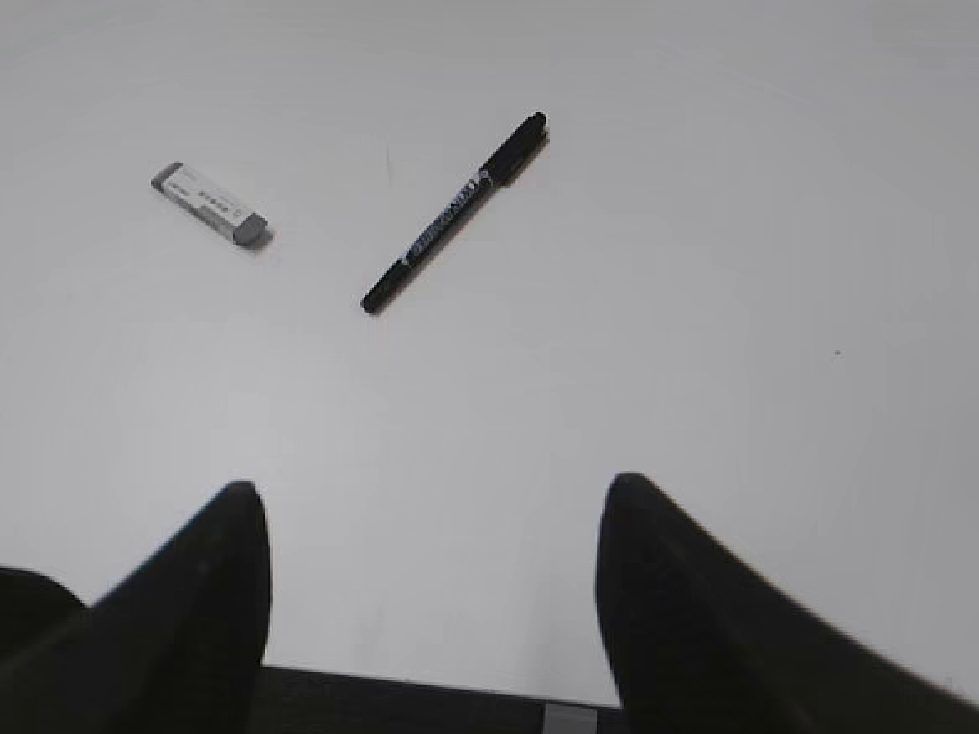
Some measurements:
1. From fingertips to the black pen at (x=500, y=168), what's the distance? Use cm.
30.1 centimeters
